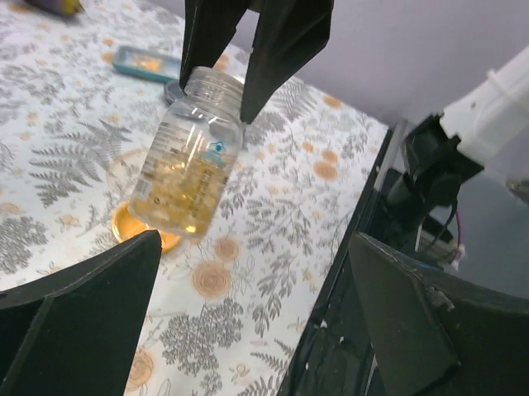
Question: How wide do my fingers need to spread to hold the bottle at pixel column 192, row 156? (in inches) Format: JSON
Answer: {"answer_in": 1.8}

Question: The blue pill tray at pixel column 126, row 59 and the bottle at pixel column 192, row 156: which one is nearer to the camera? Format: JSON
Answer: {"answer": "bottle"}

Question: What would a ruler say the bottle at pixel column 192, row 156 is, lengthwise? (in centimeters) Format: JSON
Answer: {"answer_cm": 9.2}

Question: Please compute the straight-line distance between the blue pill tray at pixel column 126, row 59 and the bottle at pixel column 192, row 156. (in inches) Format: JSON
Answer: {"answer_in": 17.7}

